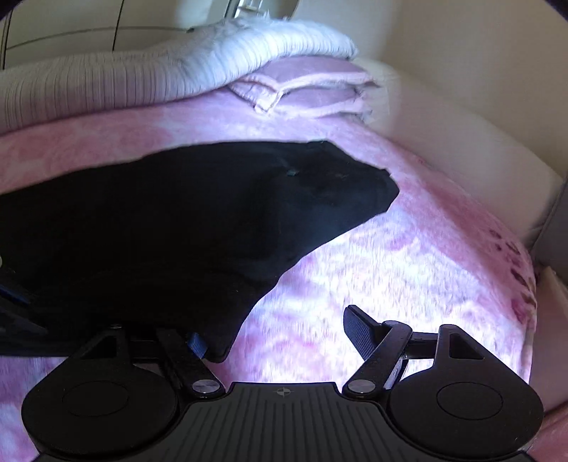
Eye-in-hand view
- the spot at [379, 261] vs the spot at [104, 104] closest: the spot at [379, 261]
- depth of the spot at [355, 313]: 0.111 m
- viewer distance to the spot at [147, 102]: 0.481 m
